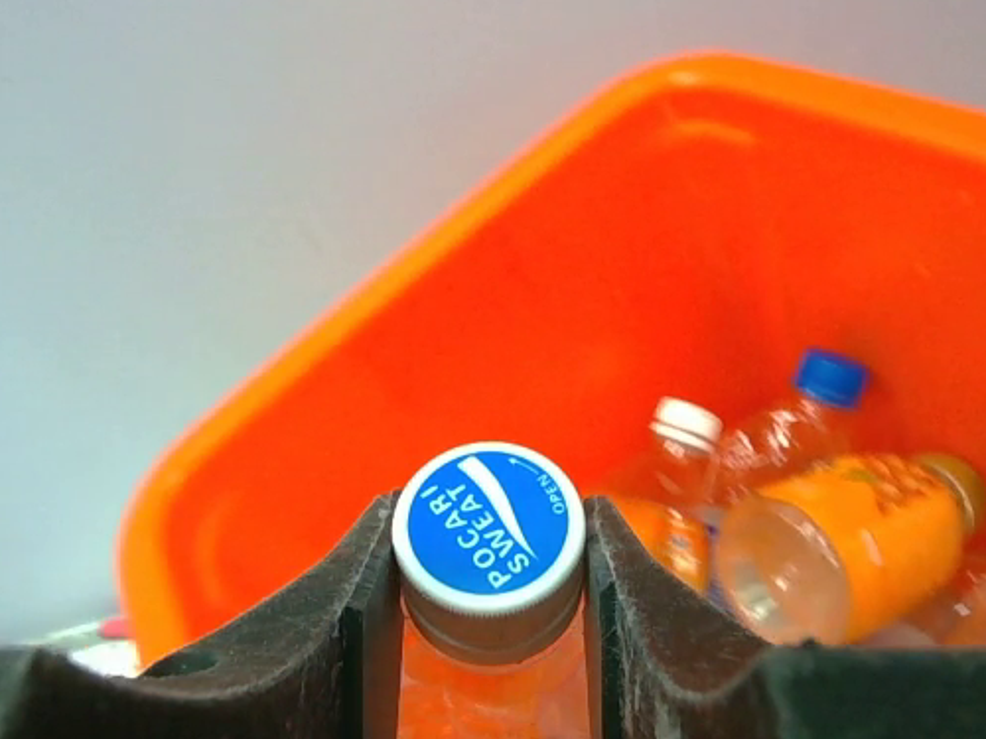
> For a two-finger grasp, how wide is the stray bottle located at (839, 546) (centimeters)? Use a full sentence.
The stray bottle located at (839, 546) is approximately 5.9 centimeters in width.
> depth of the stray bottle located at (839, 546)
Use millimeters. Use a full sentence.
The stray bottle located at (839, 546) is at a depth of 259 millimeters.
